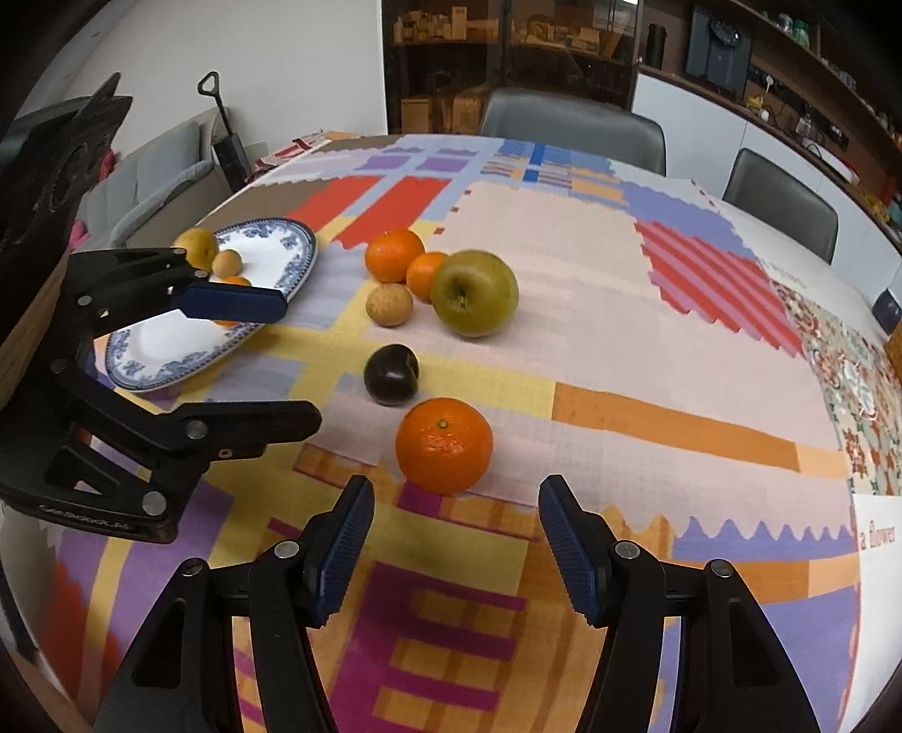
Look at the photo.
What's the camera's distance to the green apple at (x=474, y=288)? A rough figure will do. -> 17 centimeters
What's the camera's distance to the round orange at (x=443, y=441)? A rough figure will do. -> 13 centimeters
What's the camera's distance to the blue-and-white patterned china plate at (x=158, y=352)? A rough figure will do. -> 19 centimeters
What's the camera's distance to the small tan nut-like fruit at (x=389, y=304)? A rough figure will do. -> 19 centimeters
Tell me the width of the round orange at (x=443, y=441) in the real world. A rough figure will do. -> 4 centimeters
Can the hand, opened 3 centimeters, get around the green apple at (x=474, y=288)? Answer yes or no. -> No
